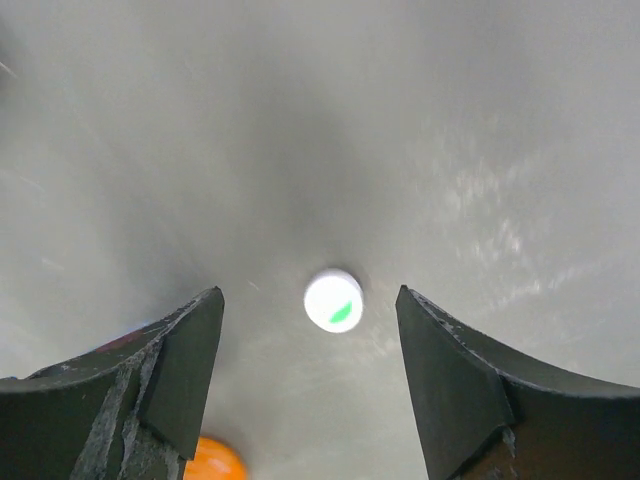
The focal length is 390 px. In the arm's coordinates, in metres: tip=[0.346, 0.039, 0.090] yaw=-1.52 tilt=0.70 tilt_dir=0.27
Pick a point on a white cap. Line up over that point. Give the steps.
White cap: pixel (334, 305)
Going straight down, the gripper lands at: (336, 252)
Gap right in the picture ≈ 0.002 m
Gap up in the picture ≈ -0.028 m
Picture right, in the arm's axes = (cos(yaw), sin(yaw)) = (cos(-1.52), sin(-1.52)) = (0.051, -0.999)
Picture up, in the arm's axes = (-sin(yaw), cos(yaw)) = (0.999, 0.051)
Move = gap right × picture right + gap up × picture up = 0.002 × (0.051, -0.999) + (-0.028) × (0.999, 0.051) = (-0.028, -0.003) m
Target = tip + move = (0.346, 0.039) + (-0.028, -0.003) = (0.318, 0.036) m
Distance to move = √((-0.028)² + (-0.003)²) = 0.028 m
Already lined up (within 0.02 m)? 0.028 ≥ 0.02, so no
